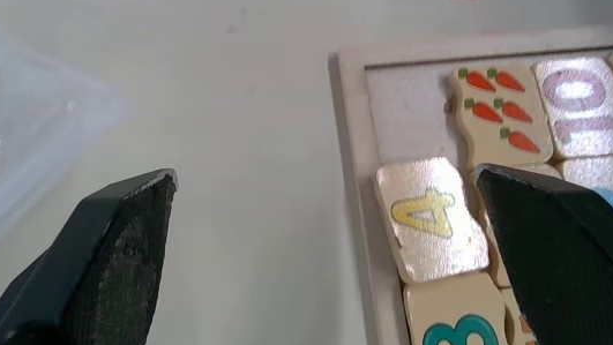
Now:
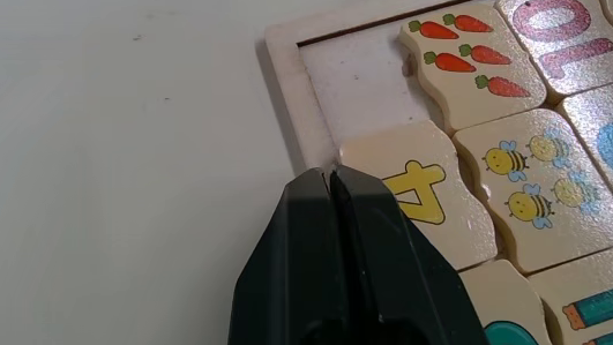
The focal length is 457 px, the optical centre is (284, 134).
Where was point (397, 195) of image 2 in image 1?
[419, 212]
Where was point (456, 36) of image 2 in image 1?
[494, 89]
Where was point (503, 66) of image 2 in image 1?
[525, 123]
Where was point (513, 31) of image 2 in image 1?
[540, 95]
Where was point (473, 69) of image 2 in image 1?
[501, 121]
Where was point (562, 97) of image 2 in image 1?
[564, 159]
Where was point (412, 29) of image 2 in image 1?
[460, 75]
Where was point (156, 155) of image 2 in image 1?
[239, 138]
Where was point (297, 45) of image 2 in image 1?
[364, 68]
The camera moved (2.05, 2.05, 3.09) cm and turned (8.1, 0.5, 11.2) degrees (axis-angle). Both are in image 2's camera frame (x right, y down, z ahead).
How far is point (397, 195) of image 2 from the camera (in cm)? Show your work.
Same point in image 1: (419, 212)
Lens distortion: small
With the camera's turn undone = (419, 212) rotated by (-8.1, -0.5, -11.2) degrees = (438, 251)
Disparity in y = 251 − 195 = 56 px
Pixels from centre = 251 − 134 = 117 px
Depth = (focal length × move down − pixels from centre × move ahead) / disparity = (457 × 2.05 − 117 × 3.09) / 56 = (936.85 − 361.53) / 56 = 575.32 / 56 = 10.3 cm
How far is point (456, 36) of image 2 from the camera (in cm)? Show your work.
Same point in image 1: (494, 89)
Lens distortion: small
With the camera's turn undone = (494, 89) rotated by (-8.1, -0.5, -11.2) degrees = (481, 114)
Disparity in y = 114 − 36 = 78 px
Pixels from centre = 114 − 134 = -20 px
Depth = (focal length × move down − pixels from centre × move ahead) / disparity = (457 × 2.05 − (-20) × 3.09) / 78 = (936.85 − (-61.8)) / 78 = 998.65 / 78 = 12.8 cm
